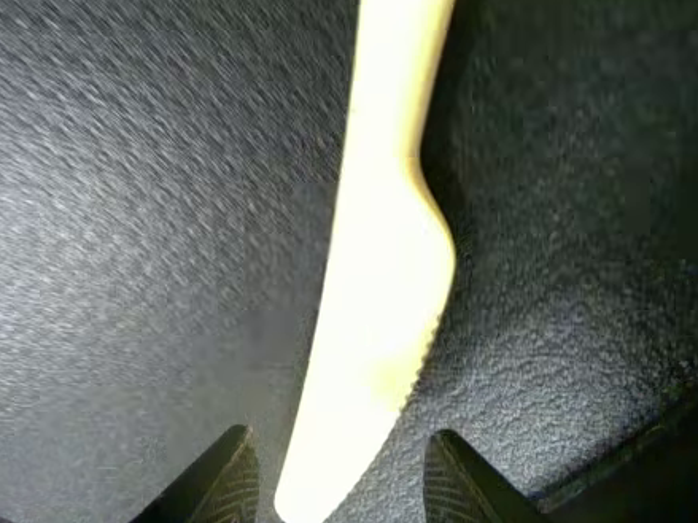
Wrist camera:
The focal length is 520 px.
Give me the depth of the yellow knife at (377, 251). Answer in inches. Approximately 3.8in.
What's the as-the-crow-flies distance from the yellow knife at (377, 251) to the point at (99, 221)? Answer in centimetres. Approximately 6.3cm.
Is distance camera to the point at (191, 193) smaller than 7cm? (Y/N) N.
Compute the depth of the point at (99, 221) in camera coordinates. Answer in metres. Approximately 0.113m.
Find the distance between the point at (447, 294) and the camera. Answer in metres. Approximately 0.100m.
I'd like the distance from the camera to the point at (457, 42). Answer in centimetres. Approximately 8.5cm.
